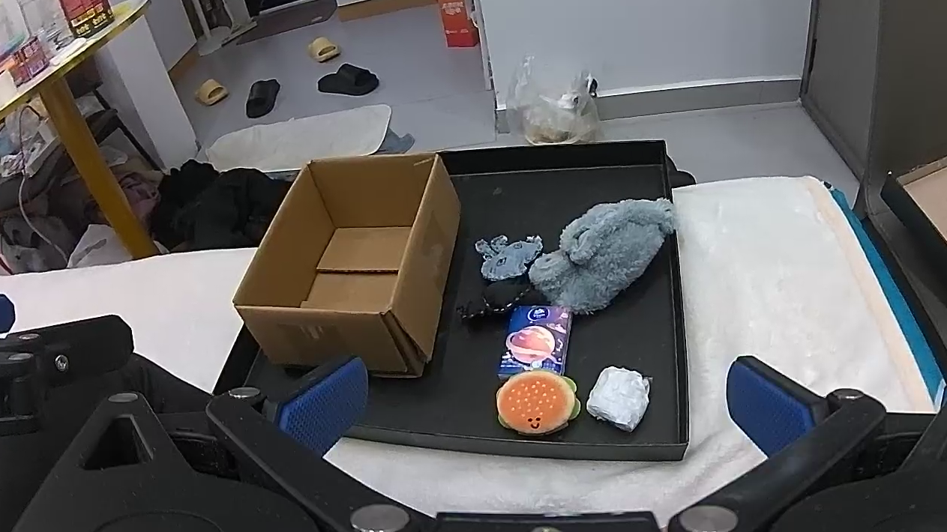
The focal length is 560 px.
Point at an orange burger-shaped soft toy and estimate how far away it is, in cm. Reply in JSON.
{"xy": [536, 401], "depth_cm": 39.0}
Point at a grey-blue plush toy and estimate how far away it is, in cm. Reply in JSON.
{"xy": [611, 242], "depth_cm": 44.6}
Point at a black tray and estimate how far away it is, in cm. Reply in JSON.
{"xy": [515, 192], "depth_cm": 60.0}
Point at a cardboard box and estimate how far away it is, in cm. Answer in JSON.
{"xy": [352, 259], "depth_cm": 54.3}
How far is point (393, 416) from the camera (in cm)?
42.1
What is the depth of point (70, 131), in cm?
83.1
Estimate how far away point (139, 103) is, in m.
1.33
